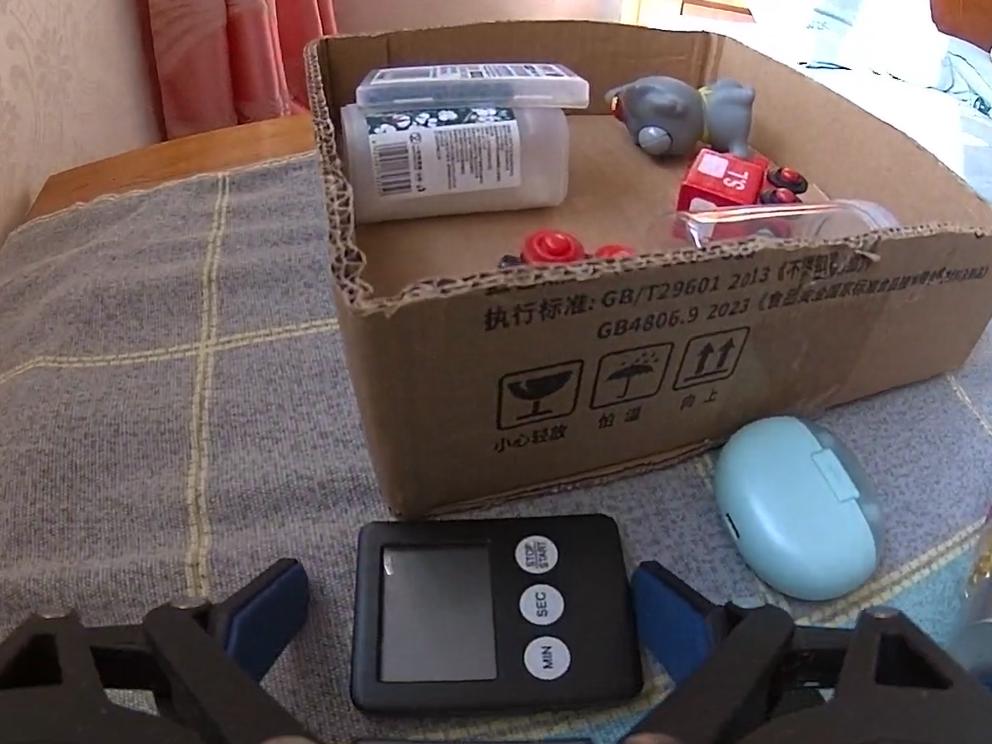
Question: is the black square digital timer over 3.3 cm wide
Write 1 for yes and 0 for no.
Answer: 1

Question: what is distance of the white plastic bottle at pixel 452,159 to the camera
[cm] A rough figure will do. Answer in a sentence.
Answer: Looking through the camera, the white plastic bottle at pixel 452,159 is about 21 cm away.

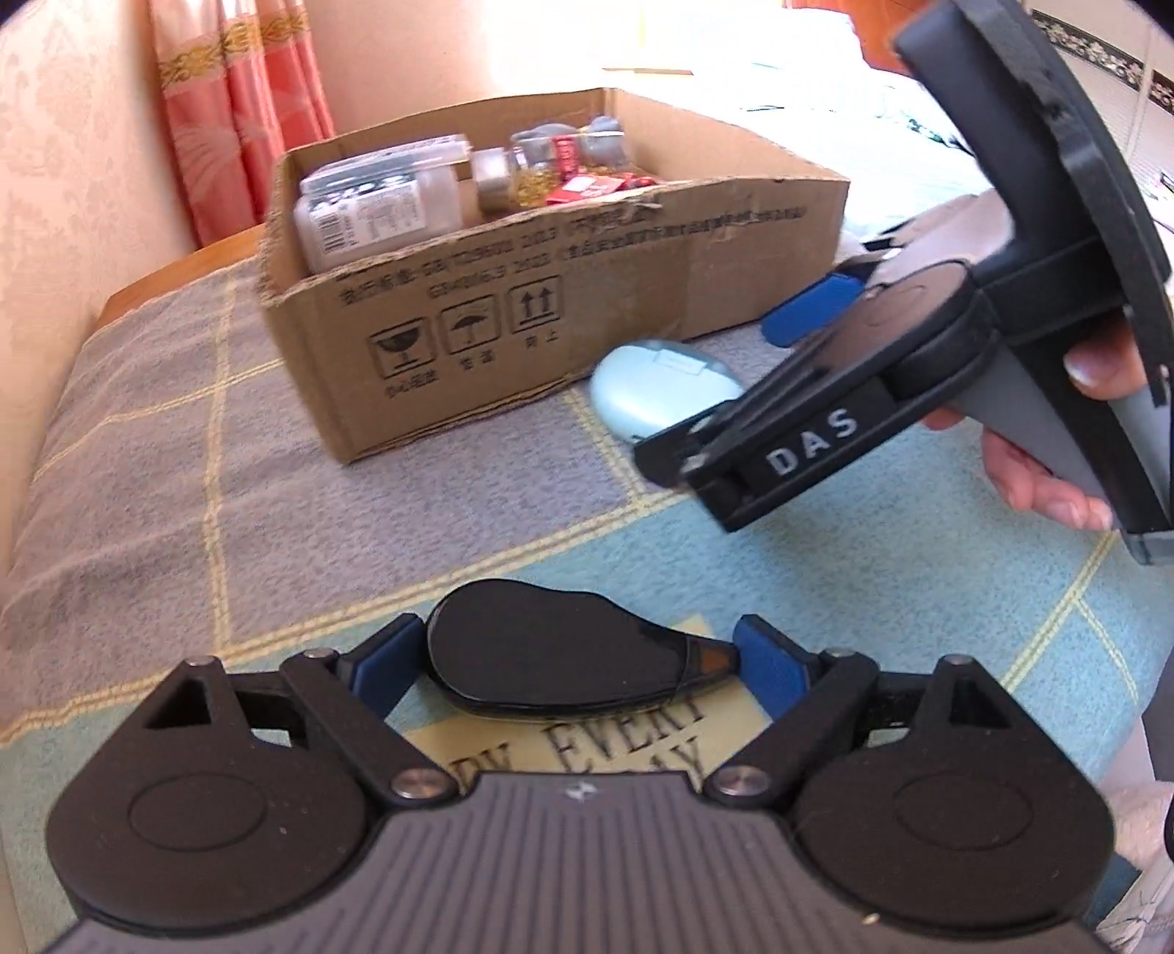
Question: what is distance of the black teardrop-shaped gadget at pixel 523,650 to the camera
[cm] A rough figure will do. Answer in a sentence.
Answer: Looking through the camera, the black teardrop-shaped gadget at pixel 523,650 is about 14 cm away.

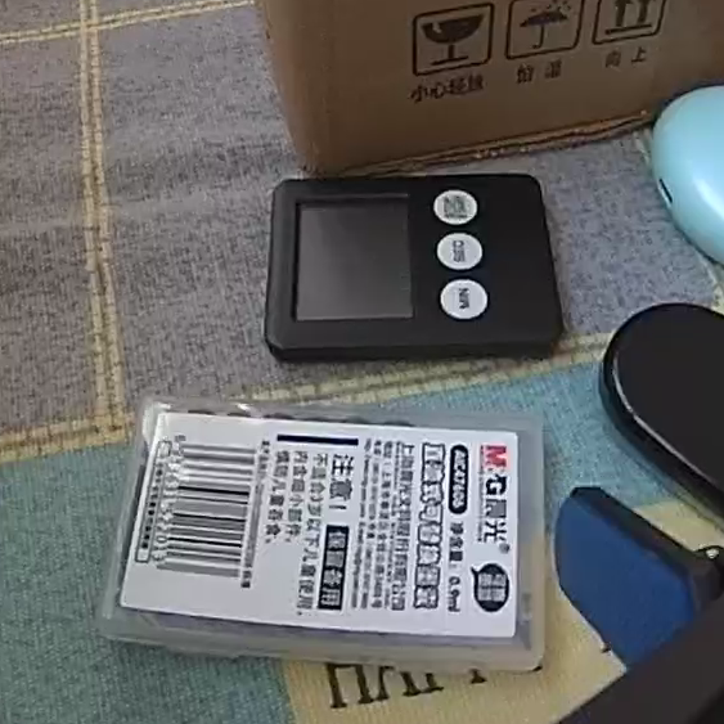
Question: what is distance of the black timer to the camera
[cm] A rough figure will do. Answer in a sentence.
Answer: Looking through the camera, the black timer is about 23 cm away.

